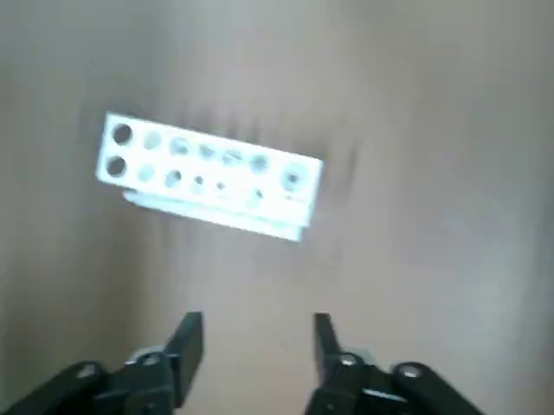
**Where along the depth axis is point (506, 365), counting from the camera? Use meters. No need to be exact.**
0.43 m

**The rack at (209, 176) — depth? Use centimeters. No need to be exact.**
35 cm

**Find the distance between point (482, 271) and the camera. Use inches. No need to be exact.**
17 in

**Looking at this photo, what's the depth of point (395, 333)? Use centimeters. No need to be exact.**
43 cm

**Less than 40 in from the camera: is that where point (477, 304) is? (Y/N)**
Y

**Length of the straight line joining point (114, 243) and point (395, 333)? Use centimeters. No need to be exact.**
39 cm

